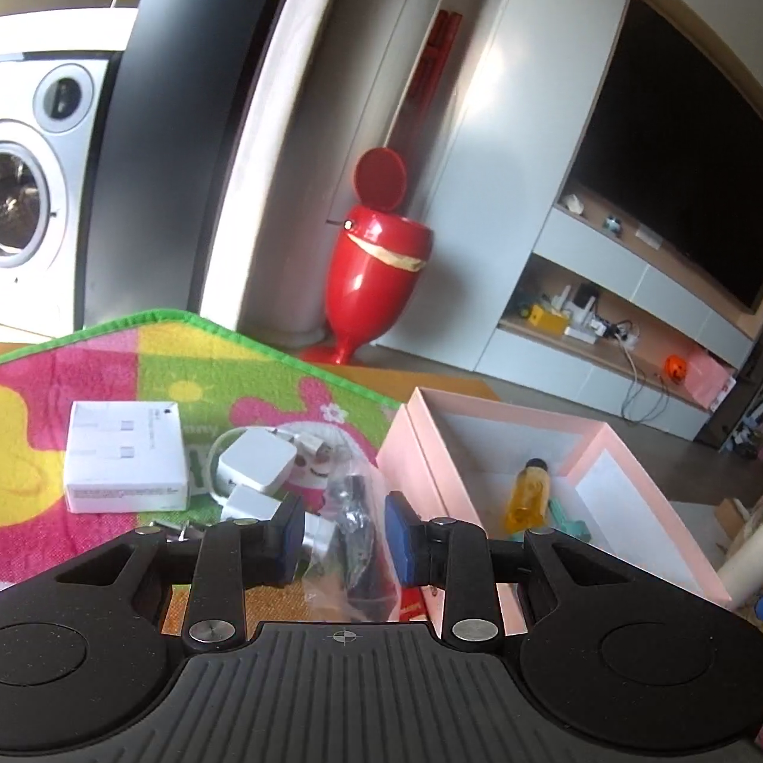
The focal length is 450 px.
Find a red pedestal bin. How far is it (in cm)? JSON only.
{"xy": [378, 251], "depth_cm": 108.1}
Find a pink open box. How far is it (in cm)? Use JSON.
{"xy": [634, 477], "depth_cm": 30.0}
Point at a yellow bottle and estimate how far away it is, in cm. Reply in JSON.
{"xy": [530, 492], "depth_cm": 29.7}
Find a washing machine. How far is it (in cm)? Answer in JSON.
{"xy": [8, 203], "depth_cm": 94.4}
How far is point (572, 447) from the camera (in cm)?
34.6
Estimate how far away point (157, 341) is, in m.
0.341
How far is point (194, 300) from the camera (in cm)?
112.2
